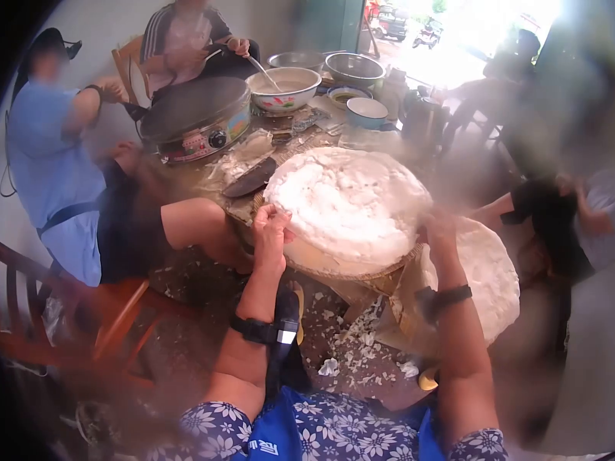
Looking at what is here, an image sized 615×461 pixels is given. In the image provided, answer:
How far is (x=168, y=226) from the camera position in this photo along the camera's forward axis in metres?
0.459

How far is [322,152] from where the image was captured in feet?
1.954

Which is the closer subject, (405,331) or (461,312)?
(461,312)

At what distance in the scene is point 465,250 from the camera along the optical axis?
0.547 m

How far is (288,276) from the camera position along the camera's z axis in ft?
3.023

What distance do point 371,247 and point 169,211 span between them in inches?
17.08

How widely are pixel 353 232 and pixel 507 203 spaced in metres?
0.832

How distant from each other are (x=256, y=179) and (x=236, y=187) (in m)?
0.053

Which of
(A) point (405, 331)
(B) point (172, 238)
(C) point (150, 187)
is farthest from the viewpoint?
(C) point (150, 187)

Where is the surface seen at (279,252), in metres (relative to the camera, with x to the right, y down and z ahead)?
(-0.045, 0.034, 0.374)

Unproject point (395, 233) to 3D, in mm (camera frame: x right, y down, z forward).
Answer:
(170, 6, 437)

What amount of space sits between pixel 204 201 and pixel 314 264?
287 millimetres

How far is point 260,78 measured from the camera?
79.5cm

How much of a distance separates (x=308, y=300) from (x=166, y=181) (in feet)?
2.203

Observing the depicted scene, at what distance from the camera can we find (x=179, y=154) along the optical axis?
573mm

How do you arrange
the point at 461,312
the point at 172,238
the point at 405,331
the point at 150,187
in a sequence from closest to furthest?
1. the point at 461,312
2. the point at 172,238
3. the point at 405,331
4. the point at 150,187

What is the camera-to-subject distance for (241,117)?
63.4 centimetres

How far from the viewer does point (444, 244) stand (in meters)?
0.358

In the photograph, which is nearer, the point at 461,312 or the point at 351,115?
the point at 461,312

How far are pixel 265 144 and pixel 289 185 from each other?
233 millimetres

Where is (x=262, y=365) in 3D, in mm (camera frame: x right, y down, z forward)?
(-74, 204, 312)

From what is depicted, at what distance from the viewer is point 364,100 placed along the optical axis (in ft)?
2.335

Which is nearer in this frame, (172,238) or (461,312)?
(461,312)
